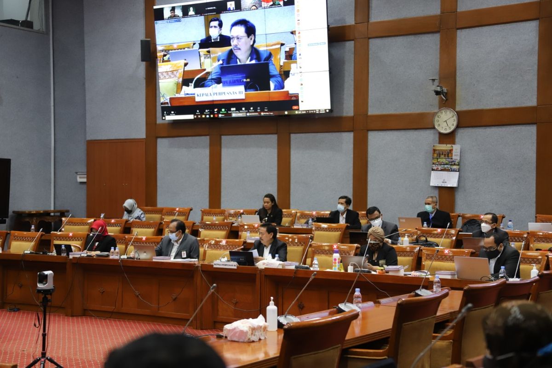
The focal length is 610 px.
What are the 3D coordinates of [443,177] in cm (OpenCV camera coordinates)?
(294, -12, 1070)

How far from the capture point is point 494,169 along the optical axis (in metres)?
10.4

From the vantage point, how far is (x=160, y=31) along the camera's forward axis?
41.5 feet

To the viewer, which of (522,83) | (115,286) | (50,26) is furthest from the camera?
(50,26)

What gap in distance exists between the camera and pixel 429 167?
10.9 metres

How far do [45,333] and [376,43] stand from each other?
8.37 metres

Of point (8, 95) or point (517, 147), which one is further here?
point (8, 95)

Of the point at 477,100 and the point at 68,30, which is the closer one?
the point at 477,100

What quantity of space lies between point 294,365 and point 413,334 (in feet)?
3.18

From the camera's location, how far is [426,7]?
10906mm

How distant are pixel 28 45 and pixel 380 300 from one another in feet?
39.4

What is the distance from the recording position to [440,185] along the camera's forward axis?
1073cm

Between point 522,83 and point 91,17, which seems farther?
point 91,17

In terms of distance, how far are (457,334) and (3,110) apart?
12.4 m

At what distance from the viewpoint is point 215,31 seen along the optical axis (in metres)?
12.1

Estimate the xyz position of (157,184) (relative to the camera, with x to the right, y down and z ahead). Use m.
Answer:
(-2.60, 0.02, 13.38)

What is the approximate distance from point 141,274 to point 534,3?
767cm

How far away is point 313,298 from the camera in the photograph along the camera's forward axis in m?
6.07

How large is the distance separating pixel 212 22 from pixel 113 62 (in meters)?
2.95

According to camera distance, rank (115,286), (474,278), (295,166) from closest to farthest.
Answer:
(474,278) < (115,286) < (295,166)

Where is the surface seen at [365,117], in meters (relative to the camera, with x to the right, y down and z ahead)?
(1.66, -1.24, 11.36)

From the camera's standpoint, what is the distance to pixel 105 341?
243 inches

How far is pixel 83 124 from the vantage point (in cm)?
1475
